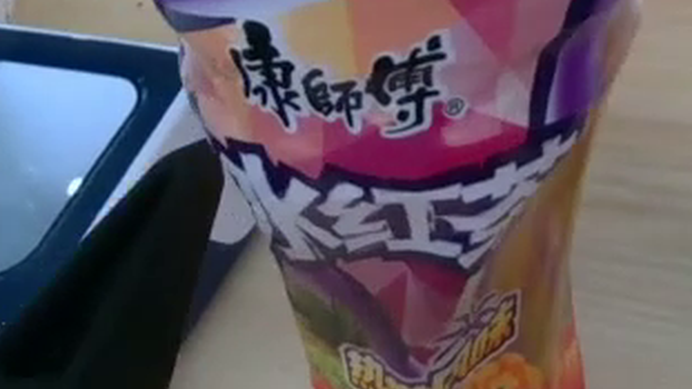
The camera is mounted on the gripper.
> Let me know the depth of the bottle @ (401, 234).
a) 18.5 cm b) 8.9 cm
b)
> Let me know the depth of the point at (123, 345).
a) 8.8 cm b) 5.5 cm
a)
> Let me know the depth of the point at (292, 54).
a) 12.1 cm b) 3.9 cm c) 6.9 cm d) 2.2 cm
c)
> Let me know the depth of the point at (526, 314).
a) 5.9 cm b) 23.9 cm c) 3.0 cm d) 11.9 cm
d)
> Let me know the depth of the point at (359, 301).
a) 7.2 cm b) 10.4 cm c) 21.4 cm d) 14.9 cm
b)
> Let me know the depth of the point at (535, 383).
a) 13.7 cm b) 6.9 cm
a)
